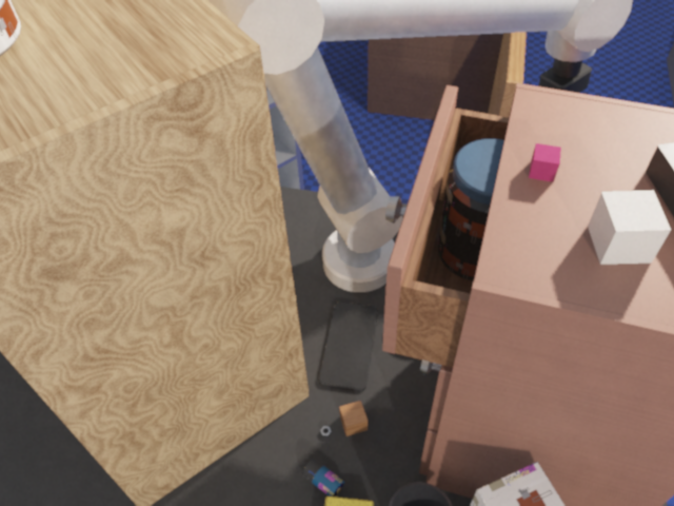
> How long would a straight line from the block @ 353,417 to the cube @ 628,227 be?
roughly 502mm
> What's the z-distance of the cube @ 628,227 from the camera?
roughly 468mm
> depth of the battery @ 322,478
roughly 820mm
